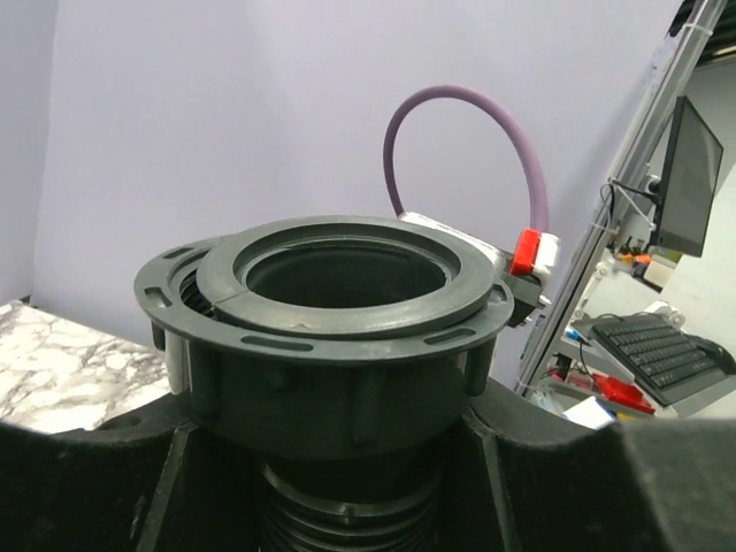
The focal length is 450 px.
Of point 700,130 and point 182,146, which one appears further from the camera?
point 182,146

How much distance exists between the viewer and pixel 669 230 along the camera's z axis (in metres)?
0.654

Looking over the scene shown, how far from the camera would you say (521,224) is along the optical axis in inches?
32.68

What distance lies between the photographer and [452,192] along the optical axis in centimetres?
82.5

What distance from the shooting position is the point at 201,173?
85.5cm

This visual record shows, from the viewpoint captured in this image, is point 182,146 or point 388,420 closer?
point 388,420

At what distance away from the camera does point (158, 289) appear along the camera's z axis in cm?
8.2

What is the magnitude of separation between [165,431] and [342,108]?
2.624 ft

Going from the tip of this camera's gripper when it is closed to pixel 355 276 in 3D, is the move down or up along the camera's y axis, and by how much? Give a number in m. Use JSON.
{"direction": "up", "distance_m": 0.020}

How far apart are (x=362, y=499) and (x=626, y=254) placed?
442.5 cm

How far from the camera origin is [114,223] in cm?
90.3

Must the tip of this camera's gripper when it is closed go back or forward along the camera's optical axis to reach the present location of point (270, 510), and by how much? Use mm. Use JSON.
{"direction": "back", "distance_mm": 59}

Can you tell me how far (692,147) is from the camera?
0.689 m

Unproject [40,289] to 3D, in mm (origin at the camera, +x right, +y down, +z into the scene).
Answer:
(-719, 17, 969)

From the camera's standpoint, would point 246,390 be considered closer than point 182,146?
Yes

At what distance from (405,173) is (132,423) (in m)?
0.787

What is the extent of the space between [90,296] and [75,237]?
0.129 m

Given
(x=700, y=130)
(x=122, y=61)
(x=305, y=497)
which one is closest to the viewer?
(x=305, y=497)

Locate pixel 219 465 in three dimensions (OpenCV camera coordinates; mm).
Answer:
(-27, 32, 79)

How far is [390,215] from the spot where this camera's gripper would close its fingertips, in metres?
0.714

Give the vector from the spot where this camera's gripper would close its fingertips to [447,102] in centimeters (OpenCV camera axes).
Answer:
(13.9, -32.8, 62.8)

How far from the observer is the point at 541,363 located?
87.5cm

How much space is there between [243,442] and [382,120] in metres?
0.789

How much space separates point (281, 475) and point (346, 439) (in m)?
0.022

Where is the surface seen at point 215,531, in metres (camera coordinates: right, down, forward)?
(-0.027, 0.043, 0.077)

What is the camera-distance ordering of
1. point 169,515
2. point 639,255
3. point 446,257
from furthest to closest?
point 639,255 > point 446,257 > point 169,515

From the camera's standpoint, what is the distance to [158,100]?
0.820 metres
